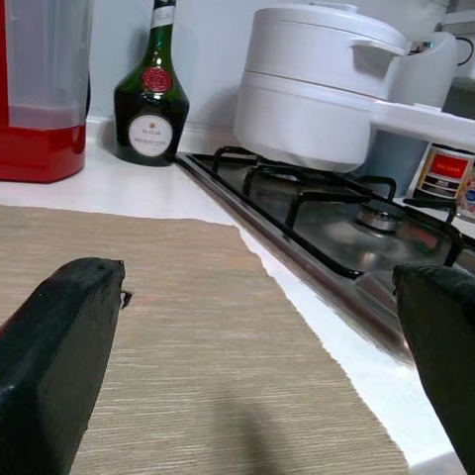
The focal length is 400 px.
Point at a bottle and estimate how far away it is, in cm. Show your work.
Location: (151, 101)
Edge pixels: (151, 30), (151, 165)
Apparent span = 165 − 30 = 135 px
True span ≈ 17.4 cm
Depth = focal length × true span / apparent span = 400 × 17.4 / 135 = 51.6 cm
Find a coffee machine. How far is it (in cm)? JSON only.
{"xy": [2, 64], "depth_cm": 34.5}
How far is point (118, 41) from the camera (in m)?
0.581
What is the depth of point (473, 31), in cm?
72.5
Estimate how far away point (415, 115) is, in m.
0.463
